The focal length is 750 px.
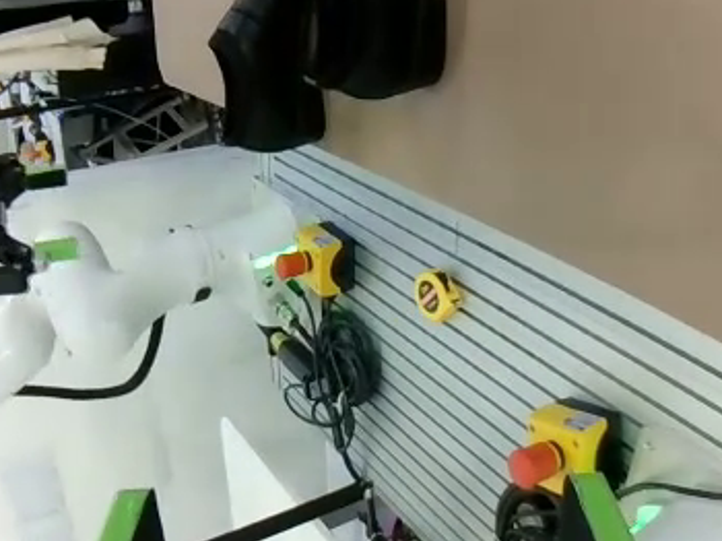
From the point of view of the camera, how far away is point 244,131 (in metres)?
0.696

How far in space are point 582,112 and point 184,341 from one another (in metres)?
1.437

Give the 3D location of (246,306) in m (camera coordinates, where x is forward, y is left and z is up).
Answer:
(1.147, 0.177, -0.056)

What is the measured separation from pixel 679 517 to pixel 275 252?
71.6 cm

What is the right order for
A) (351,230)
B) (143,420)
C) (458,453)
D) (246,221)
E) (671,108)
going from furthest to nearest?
(143,420) > (246,221) > (351,230) > (458,453) > (671,108)

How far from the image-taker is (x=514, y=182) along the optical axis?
52.8 cm

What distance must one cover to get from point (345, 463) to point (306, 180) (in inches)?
19.21

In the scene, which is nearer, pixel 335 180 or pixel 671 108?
pixel 671 108

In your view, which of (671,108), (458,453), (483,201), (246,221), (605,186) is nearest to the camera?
(671,108)

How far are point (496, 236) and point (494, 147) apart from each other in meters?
0.248

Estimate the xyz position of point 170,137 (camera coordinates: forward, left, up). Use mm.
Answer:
(4143, 1091, 765)

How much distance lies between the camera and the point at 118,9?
2002 mm

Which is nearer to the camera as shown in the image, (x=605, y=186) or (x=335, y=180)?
(x=605, y=186)

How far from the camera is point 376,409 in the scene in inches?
43.28

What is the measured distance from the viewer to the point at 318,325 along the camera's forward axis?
112.3cm

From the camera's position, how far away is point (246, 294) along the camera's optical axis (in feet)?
3.707

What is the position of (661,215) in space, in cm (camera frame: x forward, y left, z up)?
(42.3, -18.0, 3.3)

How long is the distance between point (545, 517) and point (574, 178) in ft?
1.425

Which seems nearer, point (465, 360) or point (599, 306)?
point (599, 306)

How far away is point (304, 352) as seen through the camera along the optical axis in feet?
3.992

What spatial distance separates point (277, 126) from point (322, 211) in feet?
1.336

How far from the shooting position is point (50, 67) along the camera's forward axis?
187.5cm

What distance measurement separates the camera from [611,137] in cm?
44.0
